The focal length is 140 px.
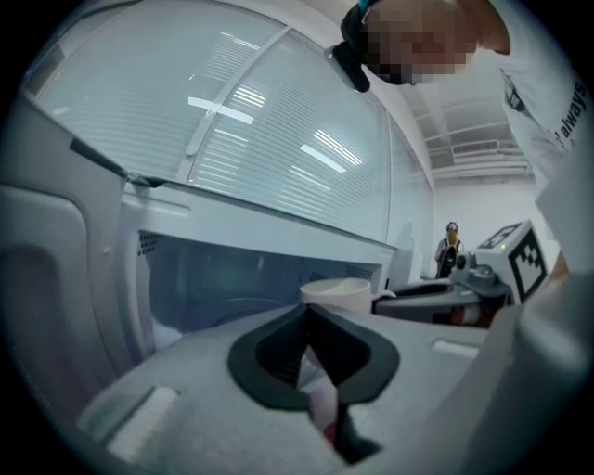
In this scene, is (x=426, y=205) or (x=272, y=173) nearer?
(x=272, y=173)

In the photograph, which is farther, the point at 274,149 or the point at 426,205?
the point at 426,205

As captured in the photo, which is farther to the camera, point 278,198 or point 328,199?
point 328,199

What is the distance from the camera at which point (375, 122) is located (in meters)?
0.89

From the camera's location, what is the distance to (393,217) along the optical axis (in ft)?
3.33

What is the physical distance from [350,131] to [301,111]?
14.29 inches

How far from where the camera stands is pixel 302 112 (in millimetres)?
512

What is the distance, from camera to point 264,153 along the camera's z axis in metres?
0.44

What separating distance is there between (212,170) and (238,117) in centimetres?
22.4

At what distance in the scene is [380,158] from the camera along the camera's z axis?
895 millimetres

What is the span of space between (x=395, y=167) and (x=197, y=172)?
4.794ft

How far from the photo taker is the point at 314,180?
56.1 cm

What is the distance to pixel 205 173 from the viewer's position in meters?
0.34

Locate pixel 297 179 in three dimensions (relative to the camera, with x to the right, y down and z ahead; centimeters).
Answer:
(-0.7, -22.1, 51.6)

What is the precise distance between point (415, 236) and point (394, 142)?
1097mm

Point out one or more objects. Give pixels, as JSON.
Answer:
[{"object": "cup", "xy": [335, 293]}]

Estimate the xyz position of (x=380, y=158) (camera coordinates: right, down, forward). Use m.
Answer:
(0.625, -0.603, 0.903)

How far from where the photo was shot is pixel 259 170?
0.43 metres
